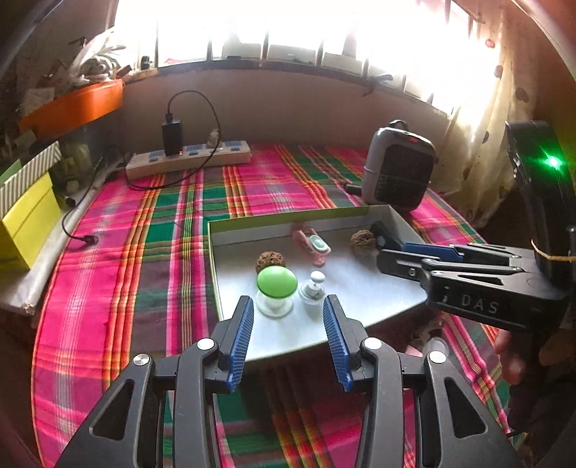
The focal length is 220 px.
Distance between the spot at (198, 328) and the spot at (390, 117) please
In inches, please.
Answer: 28.0 in
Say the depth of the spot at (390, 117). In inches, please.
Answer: 21.5 in
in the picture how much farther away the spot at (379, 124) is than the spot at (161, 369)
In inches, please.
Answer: 19.4 in
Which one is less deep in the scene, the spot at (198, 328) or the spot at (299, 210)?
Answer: The spot at (198, 328)
